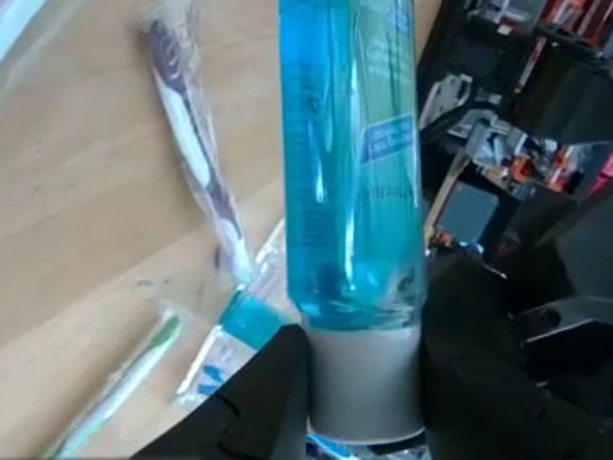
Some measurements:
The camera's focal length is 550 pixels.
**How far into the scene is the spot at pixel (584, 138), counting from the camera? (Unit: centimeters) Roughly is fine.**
48 centimeters.

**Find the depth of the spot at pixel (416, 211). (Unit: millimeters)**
102 millimeters.

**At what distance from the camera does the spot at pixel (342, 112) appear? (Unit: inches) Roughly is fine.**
4 inches.

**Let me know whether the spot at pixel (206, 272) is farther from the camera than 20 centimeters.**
Yes.

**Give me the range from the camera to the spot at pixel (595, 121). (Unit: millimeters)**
468 millimeters.

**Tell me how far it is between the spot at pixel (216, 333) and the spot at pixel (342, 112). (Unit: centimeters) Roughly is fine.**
29 centimeters.

